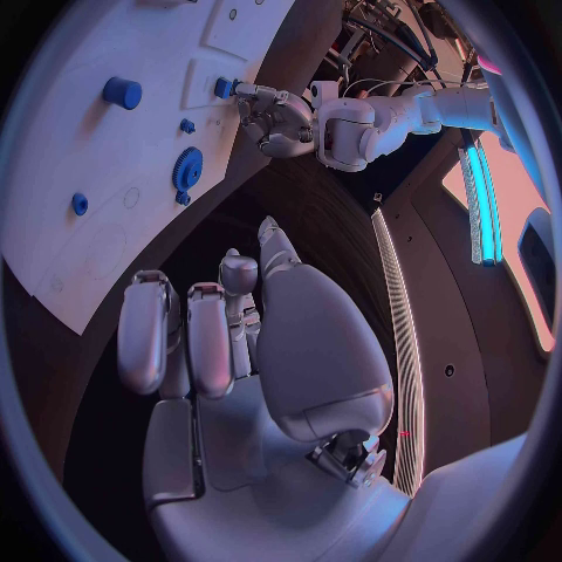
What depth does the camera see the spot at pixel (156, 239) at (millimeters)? 235
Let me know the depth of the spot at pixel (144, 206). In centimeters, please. 16.2
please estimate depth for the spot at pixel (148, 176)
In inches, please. 5.5
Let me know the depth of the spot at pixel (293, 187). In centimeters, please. 133.5
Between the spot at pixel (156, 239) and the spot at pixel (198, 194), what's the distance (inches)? 4.5
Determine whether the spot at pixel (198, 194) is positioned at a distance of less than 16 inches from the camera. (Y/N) Y
